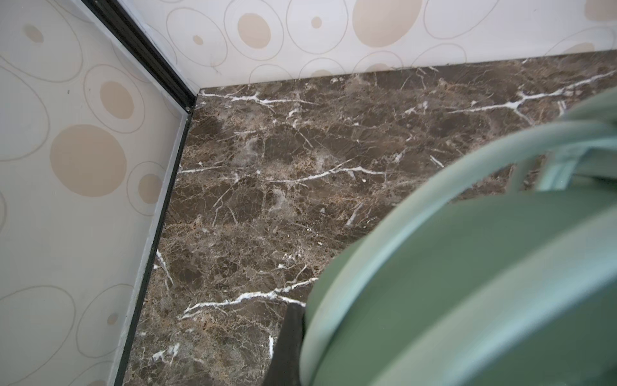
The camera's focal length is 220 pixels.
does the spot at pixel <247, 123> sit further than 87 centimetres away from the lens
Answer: no
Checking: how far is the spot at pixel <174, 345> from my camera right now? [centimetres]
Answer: 32 centimetres
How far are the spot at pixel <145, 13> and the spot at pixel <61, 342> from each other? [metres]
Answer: 0.49 metres
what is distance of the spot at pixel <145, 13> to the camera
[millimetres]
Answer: 366 millimetres
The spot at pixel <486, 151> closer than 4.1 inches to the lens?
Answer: yes
